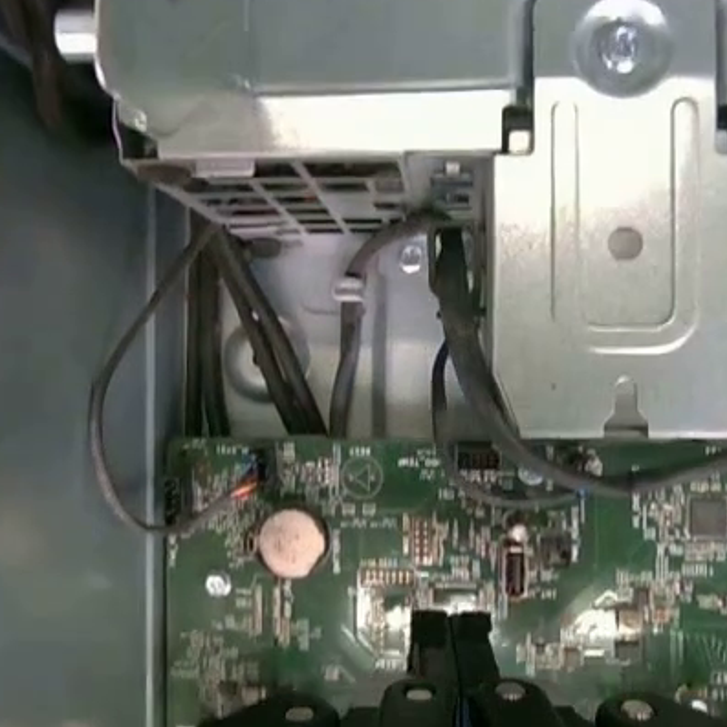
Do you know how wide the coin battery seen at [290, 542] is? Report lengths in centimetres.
Looks like 2 centimetres.
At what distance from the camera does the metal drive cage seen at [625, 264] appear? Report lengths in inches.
About 5 inches from the camera.
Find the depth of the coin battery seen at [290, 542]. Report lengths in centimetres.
Its depth is about 21 centimetres.
